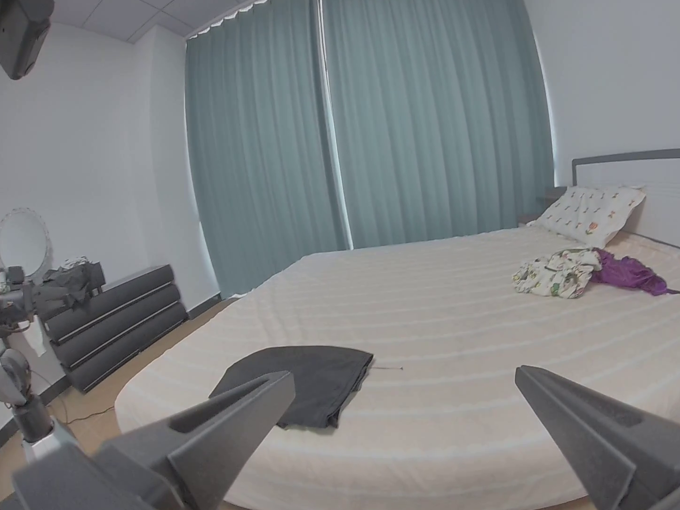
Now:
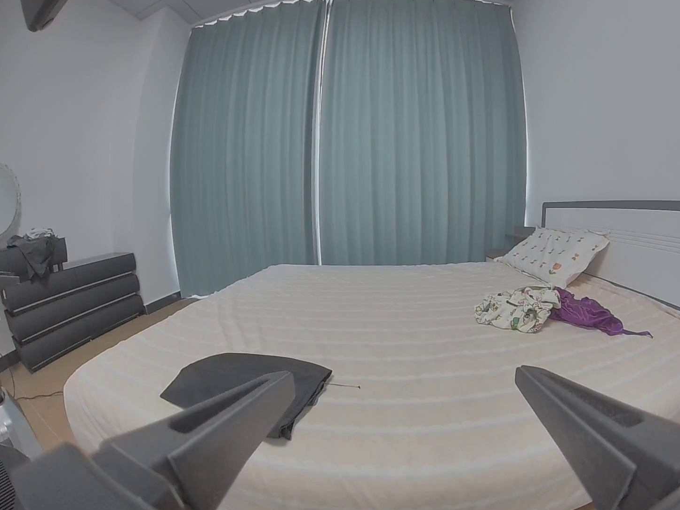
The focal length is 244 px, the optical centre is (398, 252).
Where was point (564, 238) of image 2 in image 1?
[598, 195]
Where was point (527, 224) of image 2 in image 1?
[558, 184]
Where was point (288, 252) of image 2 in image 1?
[320, 240]
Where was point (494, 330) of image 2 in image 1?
[535, 298]
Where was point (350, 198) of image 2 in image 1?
[373, 179]
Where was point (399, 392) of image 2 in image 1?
[442, 370]
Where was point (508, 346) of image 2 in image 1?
[551, 315]
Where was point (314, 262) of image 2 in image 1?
[346, 247]
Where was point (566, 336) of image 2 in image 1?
[609, 299]
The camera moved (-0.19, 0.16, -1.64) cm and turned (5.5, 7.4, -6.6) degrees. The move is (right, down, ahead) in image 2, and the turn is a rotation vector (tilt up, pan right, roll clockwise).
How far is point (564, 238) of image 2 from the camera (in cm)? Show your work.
In image 1: (598, 195)
Lens distortion: too large to triangulate
Depth by eye: about 129.9 cm
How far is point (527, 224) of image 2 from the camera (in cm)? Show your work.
In image 1: (558, 184)
Lens distortion: too large to triangulate
Depth by eye: about 197.0 cm
